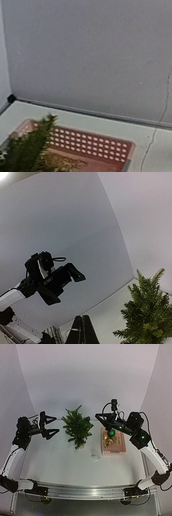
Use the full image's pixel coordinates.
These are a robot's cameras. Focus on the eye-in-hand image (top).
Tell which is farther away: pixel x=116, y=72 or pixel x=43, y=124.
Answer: Pixel x=116, y=72.
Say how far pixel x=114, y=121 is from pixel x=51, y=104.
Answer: 9.1 in.
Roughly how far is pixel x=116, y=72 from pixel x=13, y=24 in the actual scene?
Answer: 14.1 in.
